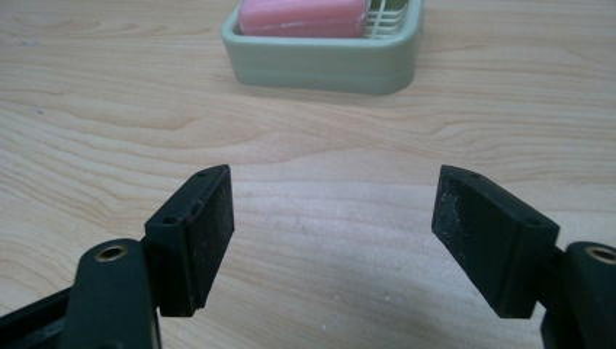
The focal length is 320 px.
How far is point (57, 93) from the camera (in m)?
0.25
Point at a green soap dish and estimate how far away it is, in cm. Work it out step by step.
Position in the image: (365, 64)
Edge pixels: (225, 47), (417, 47)
Span in pixels = 417 − 225 = 192 px
True span ≈ 11.4 cm
Depth = focal length × true span / span in pixels = 320 × 11.4 / 192 = 19.0 cm
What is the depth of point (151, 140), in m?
0.20
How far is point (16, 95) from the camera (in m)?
0.26
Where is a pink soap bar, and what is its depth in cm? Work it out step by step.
Position in the image: (298, 18)
Edge pixels: (238, 18), (365, 18)
Span in pixels = 365 − 238 = 127 px
True span ≈ 7.5 cm
Depth = focal length × true span / span in pixels = 320 × 7.5 / 127 = 18.9 cm
